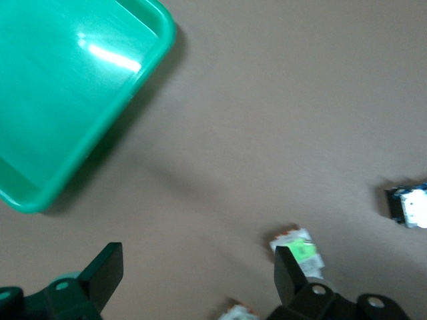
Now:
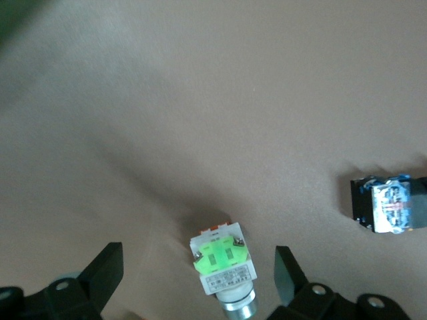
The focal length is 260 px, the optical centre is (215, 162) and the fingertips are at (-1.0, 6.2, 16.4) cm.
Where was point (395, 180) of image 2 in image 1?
[419, 188]
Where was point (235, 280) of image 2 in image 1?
[309, 268]
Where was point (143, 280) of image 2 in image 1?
[236, 275]
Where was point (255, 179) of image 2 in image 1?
[311, 195]
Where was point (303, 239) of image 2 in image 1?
[352, 236]
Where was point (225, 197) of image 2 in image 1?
[291, 211]
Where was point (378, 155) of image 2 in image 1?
[406, 169]
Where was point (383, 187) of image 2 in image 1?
[410, 195]
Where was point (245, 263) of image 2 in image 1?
[314, 256]
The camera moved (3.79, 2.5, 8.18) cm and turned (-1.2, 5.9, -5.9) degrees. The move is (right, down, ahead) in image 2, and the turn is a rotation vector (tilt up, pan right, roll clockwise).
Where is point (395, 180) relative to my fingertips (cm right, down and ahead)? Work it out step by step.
In image 1: (419, 188)
Lens distortion: small
Without the rotation = (419, 188) rotated by (1.2, -5.9, 5.9) degrees = (375, 199)
Parallax in x = 375 − 395 = -20 px
Pixels from centre = 375 − 215 = 160 px
Depth = (focal length × move right − pixels from centre × move ahead) ÷ parallax = (260 × 3.79 − 160 × 8.18) ÷ (-20) = (985.4 − 1308.8) ÷ (-20) = -323.4 ÷ (-20) = 16.2 cm
Right of the camera ≈ 11.4 cm
Down from the camera ≈ 1.1 cm
Offset = (right, down, depth) − fingertips = (11.4, 1.1, 16.2) − (-1.0, 6.2, 16.4) = (12.4, -5.1, -0.2) cm
Would the fingertips close on that exact spot? no
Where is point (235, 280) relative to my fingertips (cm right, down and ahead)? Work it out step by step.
In image 1: (309, 268)
Lens distortion: small
Without the rotation = (309, 268) rotated by (1.2, -5.9, 5.9) degrees = (269, 266)
Parallax in x = 269 − 235 = 34 px
Pixels from centre = 269 − 215 = 54 px
Depth = (focal length × move right − pixels from centre × move ahead) ÷ parallax = (260 × 3.79 − 54 × 8.18) ÷ 34 = (985.4 − 441.72) ÷ 34 = 543.68 ÷ 34 = 16.0 cm
Right of the camera = (x − centre x) × depth ÷ focal length = (235 − 215) × 16.0 ÷ 260 = 1.2 cm
Down from the camera = (y − centre y) × depth ÷ focal length = (280 − 162) × 16.0 ÷ 260 = 7.3 cm
Offset = (right, down, depth) − fingertips = (1.2, 7.3, 16.0) − (-1.0, 6.2, 16.4) = (2.2, 1.1, -0.4) cm
Would the fingertips close on that exact spot? maybe
